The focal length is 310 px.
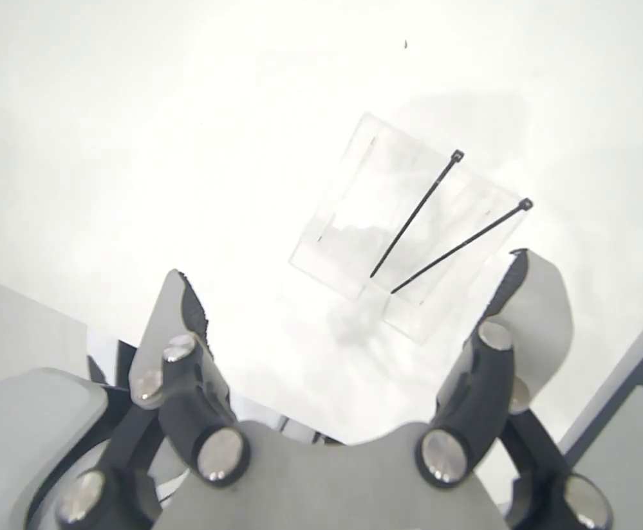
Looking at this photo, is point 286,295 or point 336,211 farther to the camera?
point 286,295

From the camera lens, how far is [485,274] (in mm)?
181

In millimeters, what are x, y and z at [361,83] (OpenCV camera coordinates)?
(25, -110, 170)

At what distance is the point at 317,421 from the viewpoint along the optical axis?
24.9cm

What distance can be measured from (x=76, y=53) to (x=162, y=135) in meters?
0.088

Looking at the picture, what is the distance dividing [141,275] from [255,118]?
16.7 cm

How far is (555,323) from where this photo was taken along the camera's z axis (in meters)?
0.074

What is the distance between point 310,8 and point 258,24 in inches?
1.35

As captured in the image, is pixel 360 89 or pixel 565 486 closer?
pixel 565 486

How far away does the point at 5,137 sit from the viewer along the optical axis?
0.858 ft

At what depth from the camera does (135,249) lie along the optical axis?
25.3 centimetres

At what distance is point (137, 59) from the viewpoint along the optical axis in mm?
207

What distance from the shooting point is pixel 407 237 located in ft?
0.616

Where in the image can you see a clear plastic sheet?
(344, 216)

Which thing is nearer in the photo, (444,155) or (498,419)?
(498,419)

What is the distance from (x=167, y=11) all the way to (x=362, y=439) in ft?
1.122

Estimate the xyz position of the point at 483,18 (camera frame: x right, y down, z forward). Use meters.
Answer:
(0.087, -0.131, 0.145)

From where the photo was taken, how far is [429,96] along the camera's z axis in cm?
16.2
